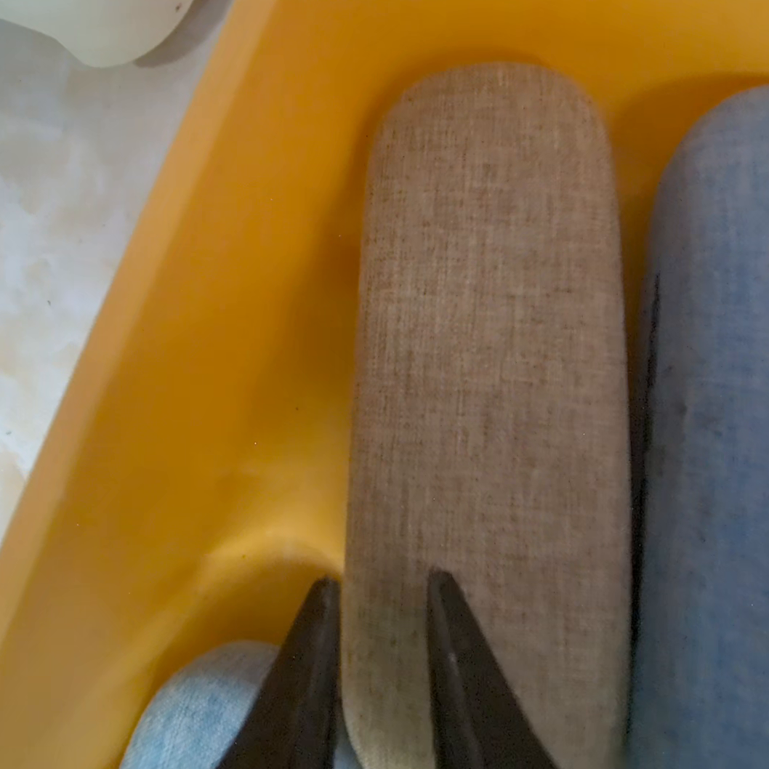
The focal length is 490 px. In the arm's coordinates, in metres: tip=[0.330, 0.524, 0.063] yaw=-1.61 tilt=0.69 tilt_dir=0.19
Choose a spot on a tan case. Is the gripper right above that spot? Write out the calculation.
Tan case: pixel (488, 360)
Where the gripper would land: (389, 613)
Error right in the picture ≈ 0.020 m
Error up in the picture ≈ 0.046 m
Picture right, in the arm's axes = (cos(yaw), sin(yaw)) = (cos(-1.61), sin(-1.61)) = (-0.039, -0.999)
Picture up, in the arm's axes = (-sin(yaw), cos(yaw)) = (0.999, -0.039)
Move = error right · picture right + error up · picture up = 0.020 · (-0.039, -0.999) + 0.046 · (0.999, -0.039) = (0.045, -0.022) m
New position = tip + move = (0.330, 0.524) + (0.045, -0.022) = (0.375, 0.502) m
Distance to move = √(0.045² + (-0.022)²) = 0.050 m
Lined up (within 0.02 m)? 0.050 ≥ 0.02, so no
